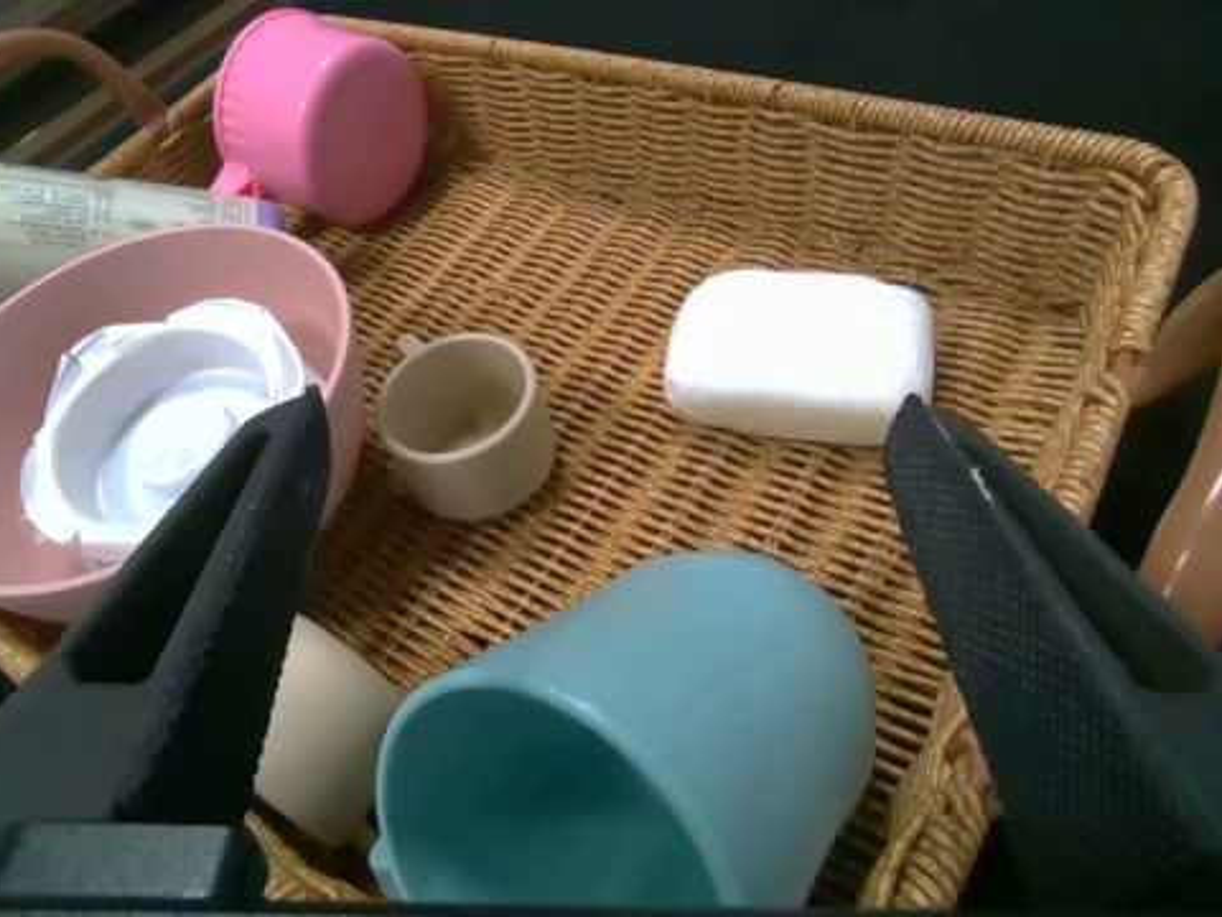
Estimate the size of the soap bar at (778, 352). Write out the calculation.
True size ≈ 8.3 cm
Edges: (670, 341), (933, 368)
Apparent size = √((933 − 670)² + (368 − 341)²) = 264 px
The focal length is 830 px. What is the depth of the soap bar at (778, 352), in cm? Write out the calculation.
Distance = focal length × true size / apparent size = 830 × 8.3 / 264 = 26.1 cm
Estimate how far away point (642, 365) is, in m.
0.32
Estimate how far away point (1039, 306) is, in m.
0.29
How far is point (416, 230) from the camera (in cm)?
38.6
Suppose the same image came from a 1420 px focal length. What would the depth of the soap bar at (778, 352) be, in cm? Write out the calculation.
Distance = focal length × true size / apparent size = 1420 × 8.3 / 264 = 44.6 cm
